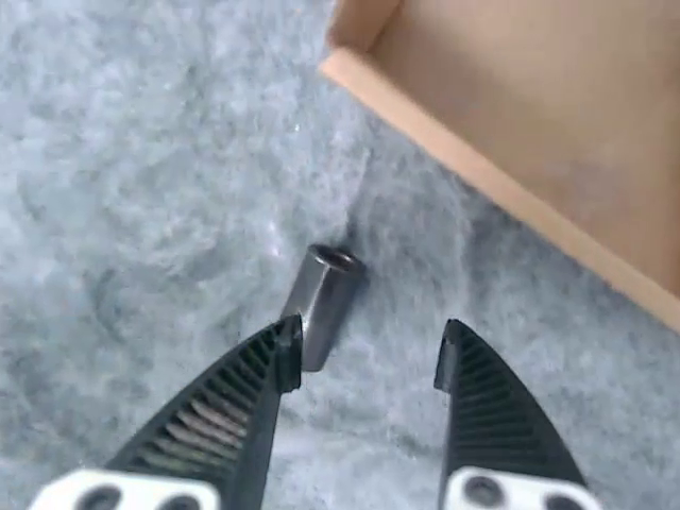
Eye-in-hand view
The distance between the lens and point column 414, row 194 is 0.151 meters.
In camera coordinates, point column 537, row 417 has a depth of 0.094 meters.
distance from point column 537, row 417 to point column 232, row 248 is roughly 0.109 meters
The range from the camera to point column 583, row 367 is 0.147 meters.
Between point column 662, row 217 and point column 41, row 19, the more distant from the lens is point column 41, row 19.
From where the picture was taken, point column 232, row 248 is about 0.163 meters away.
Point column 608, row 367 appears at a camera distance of 0.146 meters.
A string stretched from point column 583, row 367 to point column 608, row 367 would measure 0.007 meters.
